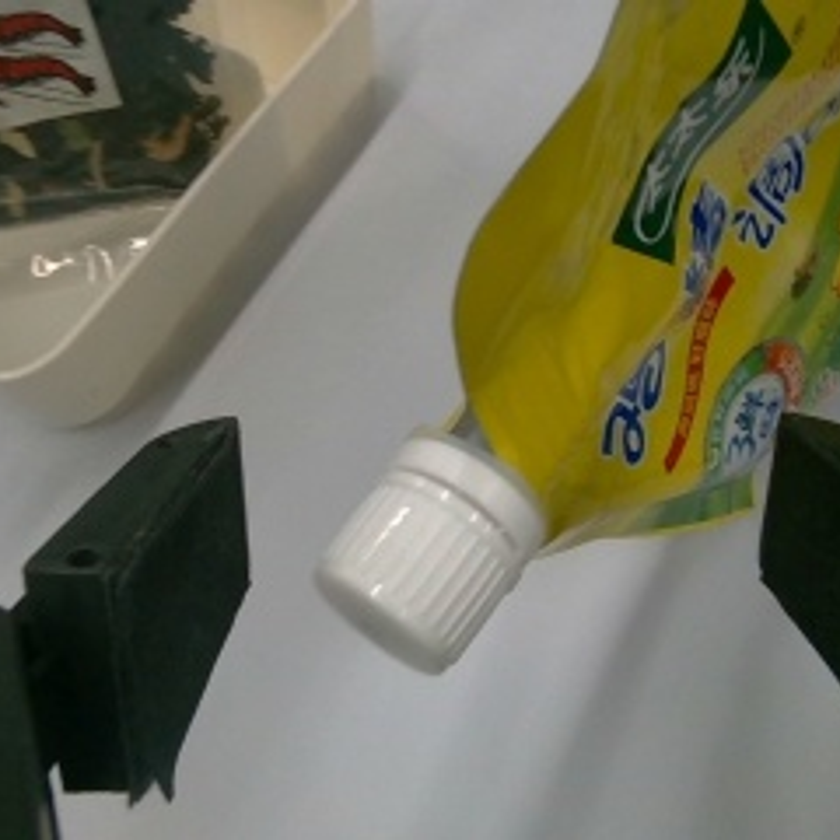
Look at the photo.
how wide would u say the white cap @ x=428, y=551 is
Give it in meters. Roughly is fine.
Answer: 0.02
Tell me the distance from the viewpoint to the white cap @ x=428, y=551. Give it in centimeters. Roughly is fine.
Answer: 8
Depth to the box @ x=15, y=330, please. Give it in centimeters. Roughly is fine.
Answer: 29
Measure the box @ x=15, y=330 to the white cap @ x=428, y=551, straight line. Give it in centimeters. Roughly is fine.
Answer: 26
